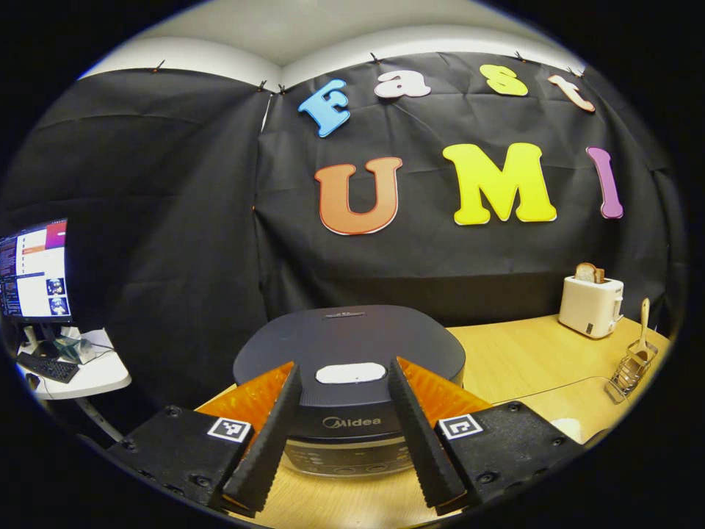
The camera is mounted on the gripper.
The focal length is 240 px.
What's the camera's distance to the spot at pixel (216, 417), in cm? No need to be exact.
6
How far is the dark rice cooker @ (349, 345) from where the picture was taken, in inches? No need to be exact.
7
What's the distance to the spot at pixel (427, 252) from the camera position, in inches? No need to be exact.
25
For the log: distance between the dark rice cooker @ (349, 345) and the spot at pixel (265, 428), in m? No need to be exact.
0.12
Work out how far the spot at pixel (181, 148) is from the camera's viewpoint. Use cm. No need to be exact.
58
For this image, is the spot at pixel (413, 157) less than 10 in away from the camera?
no
